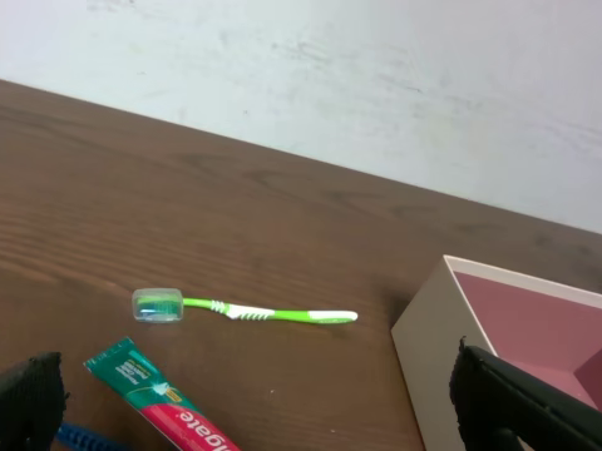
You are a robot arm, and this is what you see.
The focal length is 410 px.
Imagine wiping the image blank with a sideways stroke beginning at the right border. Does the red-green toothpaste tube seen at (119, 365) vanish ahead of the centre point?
No
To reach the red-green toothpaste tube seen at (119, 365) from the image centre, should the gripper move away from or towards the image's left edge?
Towards
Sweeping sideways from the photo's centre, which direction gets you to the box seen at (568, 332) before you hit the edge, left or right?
Right
